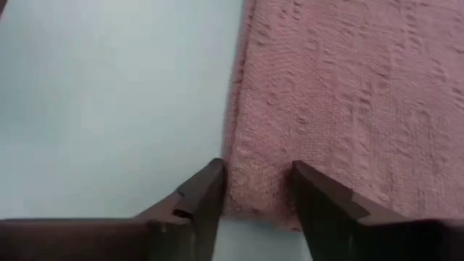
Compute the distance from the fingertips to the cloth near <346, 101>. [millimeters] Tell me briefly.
About 64 mm from the cloth near <346, 101>.
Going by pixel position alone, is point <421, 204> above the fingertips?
No.
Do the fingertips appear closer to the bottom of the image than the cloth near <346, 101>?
Yes.
